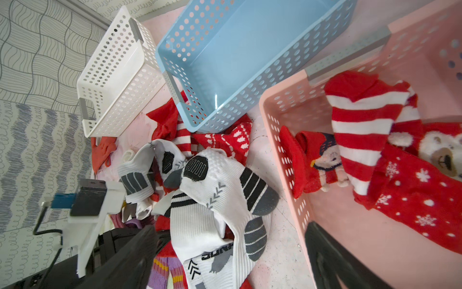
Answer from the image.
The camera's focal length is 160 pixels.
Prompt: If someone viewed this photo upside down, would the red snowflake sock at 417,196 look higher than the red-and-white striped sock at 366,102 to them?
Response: yes

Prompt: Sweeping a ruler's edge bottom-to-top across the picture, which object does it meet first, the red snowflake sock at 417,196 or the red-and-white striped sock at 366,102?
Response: the red snowflake sock

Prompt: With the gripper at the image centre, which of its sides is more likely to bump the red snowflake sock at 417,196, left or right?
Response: right

